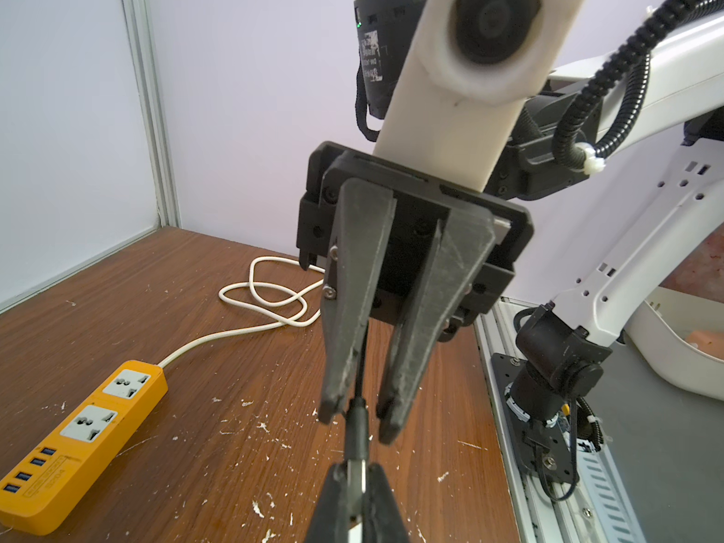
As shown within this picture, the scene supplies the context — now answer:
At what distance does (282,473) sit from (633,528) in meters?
0.382

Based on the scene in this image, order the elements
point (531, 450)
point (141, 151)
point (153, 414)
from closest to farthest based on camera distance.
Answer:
point (153, 414) → point (531, 450) → point (141, 151)

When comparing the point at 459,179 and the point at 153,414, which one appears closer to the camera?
the point at 459,179

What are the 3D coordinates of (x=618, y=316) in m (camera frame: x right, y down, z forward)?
(0.282, 0.047, 0.351)

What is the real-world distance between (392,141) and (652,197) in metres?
0.345

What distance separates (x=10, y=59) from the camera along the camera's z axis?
1.348 feet

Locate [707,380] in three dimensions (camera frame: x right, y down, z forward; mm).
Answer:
(552, 163, 505)

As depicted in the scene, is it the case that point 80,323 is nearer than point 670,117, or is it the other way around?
point 670,117

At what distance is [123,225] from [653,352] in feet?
3.361

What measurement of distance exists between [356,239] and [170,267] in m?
0.597

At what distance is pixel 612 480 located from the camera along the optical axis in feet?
1.211

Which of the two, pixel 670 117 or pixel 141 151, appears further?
pixel 141 151

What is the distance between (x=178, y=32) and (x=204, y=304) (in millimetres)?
453

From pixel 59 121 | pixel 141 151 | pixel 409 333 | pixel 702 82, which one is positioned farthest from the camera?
pixel 141 151

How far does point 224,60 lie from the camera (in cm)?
57.1

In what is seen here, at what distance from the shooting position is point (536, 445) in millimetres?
374

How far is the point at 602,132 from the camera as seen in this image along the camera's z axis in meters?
0.224

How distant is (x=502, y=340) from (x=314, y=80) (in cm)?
54.1

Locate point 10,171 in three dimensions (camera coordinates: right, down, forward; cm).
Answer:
(-49.2, -13.1, 42.5)

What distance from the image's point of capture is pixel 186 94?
23.84 inches

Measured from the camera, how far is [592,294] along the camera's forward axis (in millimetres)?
357

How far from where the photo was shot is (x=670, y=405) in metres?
0.496

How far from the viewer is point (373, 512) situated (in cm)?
7.0
